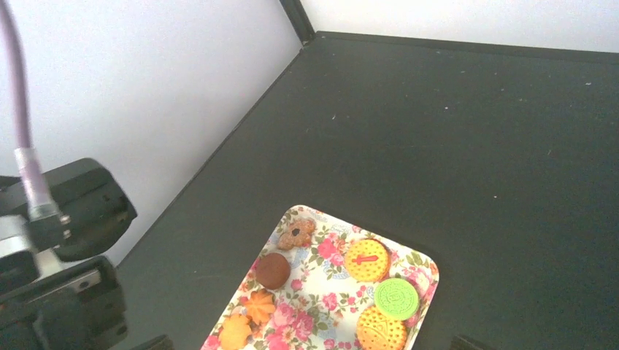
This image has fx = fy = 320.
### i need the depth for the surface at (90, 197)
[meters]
0.255 meters.

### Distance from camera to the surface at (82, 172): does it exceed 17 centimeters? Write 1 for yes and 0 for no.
1

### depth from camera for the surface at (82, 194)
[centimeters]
25.0 centimeters.

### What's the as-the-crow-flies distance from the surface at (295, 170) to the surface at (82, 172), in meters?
0.293 meters.

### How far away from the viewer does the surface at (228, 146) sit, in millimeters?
607 millimeters.

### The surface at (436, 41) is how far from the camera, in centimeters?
51.8 centimeters.

